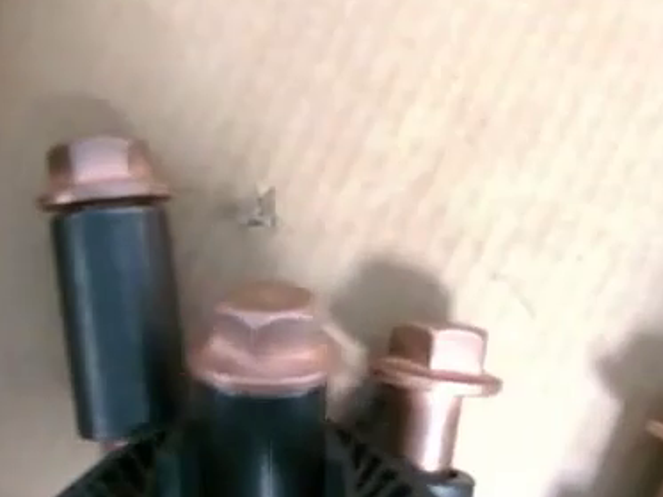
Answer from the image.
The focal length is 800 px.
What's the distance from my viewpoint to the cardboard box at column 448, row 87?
About 13.3 cm.

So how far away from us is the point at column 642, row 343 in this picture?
About 13.3 cm.

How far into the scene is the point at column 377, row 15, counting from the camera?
About 13.3 cm.

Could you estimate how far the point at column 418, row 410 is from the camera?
About 12.6 cm.

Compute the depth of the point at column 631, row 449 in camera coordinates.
About 13.3 cm.

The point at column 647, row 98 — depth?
About 13.4 cm.

